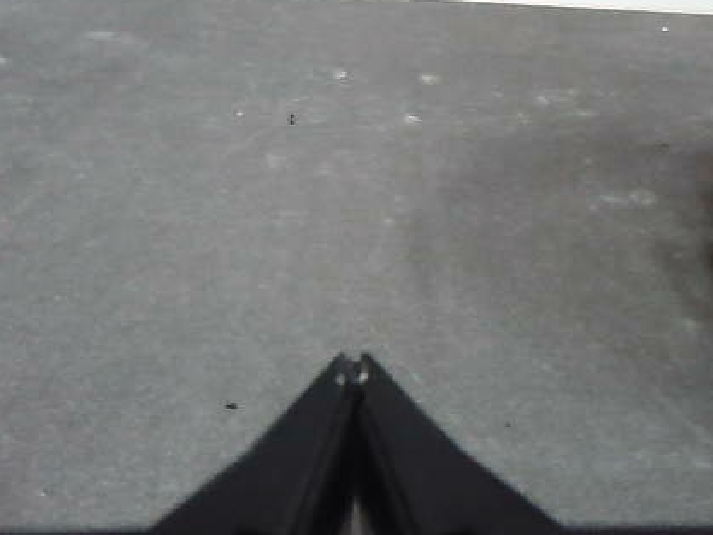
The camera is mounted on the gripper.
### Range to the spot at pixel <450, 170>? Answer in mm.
about 443 millimeters

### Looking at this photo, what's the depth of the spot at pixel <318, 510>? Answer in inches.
about 3.7 inches

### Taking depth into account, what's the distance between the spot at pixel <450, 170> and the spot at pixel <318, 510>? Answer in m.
about 0.364 meters

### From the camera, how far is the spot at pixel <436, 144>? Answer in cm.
about 46.9 centimeters

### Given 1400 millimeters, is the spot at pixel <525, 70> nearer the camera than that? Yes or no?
yes

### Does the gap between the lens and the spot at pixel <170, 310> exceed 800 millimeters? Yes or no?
no

